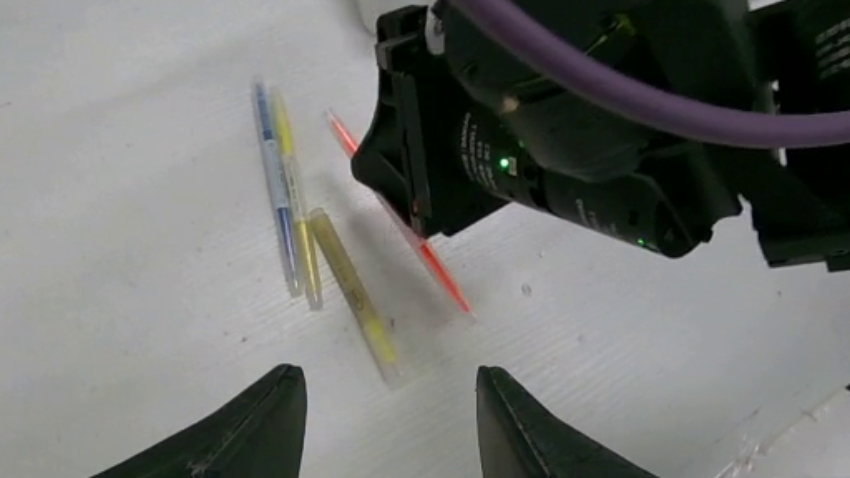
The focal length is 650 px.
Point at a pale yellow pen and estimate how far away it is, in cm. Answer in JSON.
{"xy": [371, 322], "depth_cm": 38.5}
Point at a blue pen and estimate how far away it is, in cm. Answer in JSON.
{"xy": [264, 121], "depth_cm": 41.5}
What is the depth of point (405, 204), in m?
0.328
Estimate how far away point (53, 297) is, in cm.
36.5
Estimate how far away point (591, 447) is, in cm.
9.5
